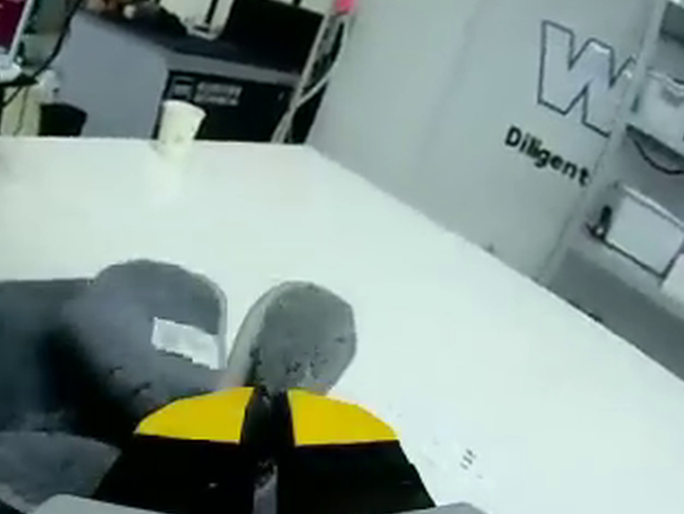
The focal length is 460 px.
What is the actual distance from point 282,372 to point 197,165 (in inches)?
24.69

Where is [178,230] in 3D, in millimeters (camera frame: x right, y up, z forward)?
(-190, 28, 515)

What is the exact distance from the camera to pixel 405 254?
28.15 inches

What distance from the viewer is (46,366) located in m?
0.271

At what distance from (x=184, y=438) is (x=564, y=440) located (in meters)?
0.488

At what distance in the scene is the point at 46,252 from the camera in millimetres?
375

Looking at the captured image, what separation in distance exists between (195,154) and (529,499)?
2.291 ft

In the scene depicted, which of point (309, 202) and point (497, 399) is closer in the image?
point (497, 399)

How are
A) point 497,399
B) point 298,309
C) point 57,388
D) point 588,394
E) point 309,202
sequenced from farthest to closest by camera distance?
point 309,202
point 588,394
point 497,399
point 57,388
point 298,309

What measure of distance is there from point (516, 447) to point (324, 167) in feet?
2.267

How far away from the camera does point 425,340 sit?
52.5cm

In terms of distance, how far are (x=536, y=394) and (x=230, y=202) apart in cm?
48.0

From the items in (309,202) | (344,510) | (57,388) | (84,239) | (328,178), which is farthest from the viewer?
(328,178)

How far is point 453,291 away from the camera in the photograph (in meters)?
0.663

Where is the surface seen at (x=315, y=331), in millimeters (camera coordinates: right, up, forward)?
(-8, -24, 145)

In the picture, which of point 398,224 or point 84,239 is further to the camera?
point 398,224

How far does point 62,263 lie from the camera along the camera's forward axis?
37.3 cm

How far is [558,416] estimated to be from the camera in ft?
1.575

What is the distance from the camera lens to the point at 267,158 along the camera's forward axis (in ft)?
2.850

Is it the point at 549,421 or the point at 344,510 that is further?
the point at 549,421

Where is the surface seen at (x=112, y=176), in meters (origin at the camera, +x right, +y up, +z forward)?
(-0.305, 0.103, 0.556)

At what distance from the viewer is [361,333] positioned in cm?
48.9

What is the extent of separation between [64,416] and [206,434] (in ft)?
0.743
